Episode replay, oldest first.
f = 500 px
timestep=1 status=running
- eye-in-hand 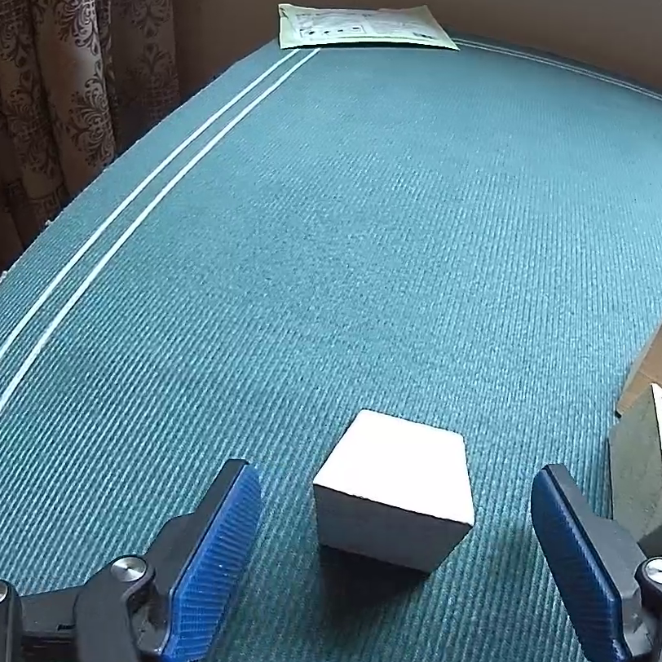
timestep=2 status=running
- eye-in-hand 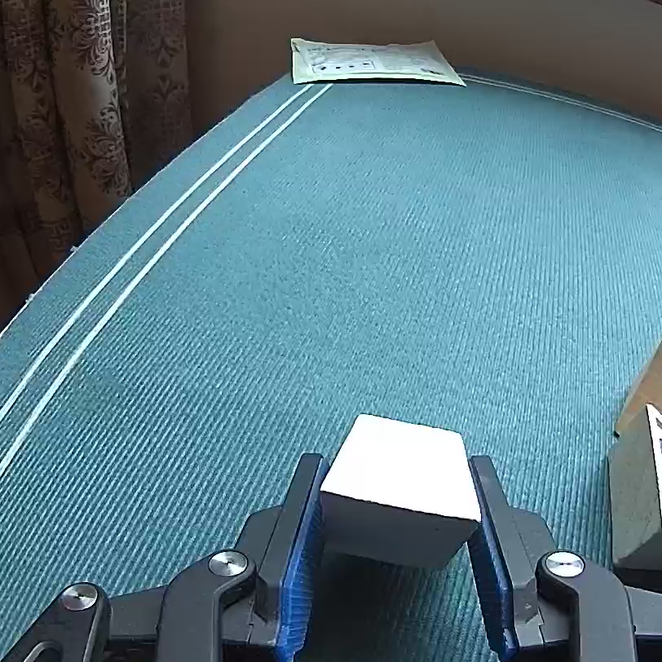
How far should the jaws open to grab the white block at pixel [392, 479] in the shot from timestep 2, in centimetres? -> 3.1
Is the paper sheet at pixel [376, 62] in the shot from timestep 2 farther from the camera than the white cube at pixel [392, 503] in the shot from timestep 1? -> yes
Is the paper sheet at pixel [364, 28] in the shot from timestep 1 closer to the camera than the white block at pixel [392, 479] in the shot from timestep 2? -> no
